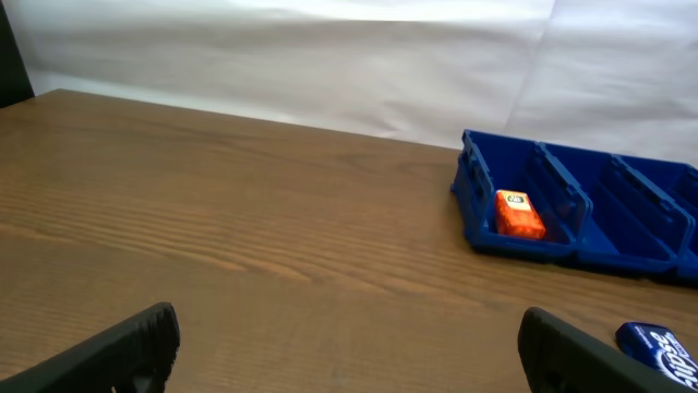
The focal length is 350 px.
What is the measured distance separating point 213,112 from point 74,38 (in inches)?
9.79

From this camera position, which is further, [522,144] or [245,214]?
[522,144]

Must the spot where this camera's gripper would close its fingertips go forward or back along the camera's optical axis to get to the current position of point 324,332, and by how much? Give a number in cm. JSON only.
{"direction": "forward", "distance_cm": 18.4}

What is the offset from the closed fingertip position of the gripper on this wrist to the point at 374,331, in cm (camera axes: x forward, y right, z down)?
(19.1, 2.7, 7.3)

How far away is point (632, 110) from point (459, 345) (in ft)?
1.624

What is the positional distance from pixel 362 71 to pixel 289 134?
152 millimetres

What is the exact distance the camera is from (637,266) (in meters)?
0.357

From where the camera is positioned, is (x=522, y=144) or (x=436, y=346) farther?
(x=522, y=144)

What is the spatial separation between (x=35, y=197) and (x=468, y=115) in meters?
0.577

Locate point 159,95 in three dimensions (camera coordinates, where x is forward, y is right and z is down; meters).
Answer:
(0.609, -0.314, -0.176)

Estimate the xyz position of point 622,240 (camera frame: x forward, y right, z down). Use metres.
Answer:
(0.409, 0.328, 0.050)

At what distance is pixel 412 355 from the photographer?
27.3cm

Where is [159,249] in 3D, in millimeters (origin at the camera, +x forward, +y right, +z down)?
(335, -173, 49)

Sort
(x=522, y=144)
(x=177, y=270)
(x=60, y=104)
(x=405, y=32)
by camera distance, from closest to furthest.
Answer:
(x=177, y=270)
(x=522, y=144)
(x=405, y=32)
(x=60, y=104)

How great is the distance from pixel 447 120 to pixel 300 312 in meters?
0.407

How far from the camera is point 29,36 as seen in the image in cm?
58.4

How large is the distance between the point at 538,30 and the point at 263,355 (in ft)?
1.741

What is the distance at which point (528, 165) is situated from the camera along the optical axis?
457mm

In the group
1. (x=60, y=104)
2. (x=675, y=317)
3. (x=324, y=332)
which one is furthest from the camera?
(x=60, y=104)

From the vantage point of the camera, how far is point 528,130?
0.564 metres

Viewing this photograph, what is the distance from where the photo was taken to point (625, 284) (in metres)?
0.369

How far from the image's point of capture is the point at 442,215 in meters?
0.435

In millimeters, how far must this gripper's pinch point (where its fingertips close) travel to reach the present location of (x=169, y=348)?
48

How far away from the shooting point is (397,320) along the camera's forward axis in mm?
299

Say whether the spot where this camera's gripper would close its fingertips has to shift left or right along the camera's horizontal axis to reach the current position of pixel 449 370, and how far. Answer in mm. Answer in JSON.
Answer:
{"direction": "right", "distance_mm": 82}

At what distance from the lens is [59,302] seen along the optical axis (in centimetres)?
27.4

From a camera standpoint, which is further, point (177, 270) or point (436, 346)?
point (177, 270)
